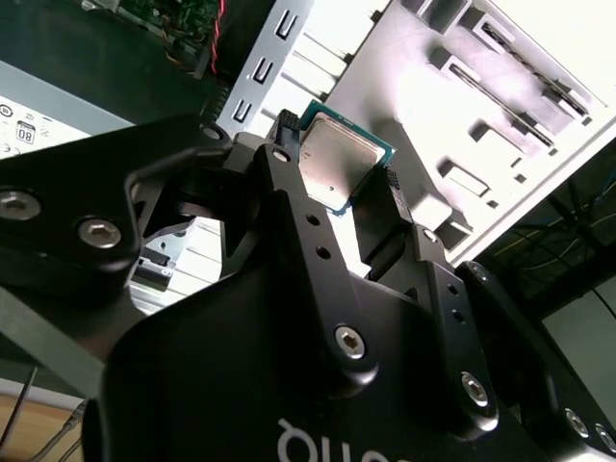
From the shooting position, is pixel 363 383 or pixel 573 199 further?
pixel 573 199

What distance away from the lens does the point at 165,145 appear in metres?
0.094

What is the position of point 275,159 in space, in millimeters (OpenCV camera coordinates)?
(-9, -20, 110)

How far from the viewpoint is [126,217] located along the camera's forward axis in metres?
0.071

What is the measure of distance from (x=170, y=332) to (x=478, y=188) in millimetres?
405

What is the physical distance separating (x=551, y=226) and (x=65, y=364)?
1373 mm

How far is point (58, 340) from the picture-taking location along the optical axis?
2.41 inches

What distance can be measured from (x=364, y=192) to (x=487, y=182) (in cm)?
30.5

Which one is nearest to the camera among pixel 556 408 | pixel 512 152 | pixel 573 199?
pixel 556 408

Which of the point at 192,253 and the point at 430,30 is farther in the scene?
the point at 192,253

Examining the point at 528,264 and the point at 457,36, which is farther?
the point at 528,264

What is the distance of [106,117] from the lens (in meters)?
0.201

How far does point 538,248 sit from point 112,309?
5.981 ft

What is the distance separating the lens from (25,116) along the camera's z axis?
199 millimetres

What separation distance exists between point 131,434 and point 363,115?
0.350 m

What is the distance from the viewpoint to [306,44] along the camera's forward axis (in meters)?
0.326

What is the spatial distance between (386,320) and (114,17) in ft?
1.034

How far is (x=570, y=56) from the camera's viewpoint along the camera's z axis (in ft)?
1.109

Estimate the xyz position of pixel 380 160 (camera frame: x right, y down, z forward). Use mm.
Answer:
(30, -28, 152)

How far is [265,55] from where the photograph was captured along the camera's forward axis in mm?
169

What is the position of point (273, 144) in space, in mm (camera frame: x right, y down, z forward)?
(-10, -26, 117)

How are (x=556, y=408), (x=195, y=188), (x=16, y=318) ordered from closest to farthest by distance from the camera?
(x=16, y=318), (x=556, y=408), (x=195, y=188)

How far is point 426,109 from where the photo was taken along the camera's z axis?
36.0 cm
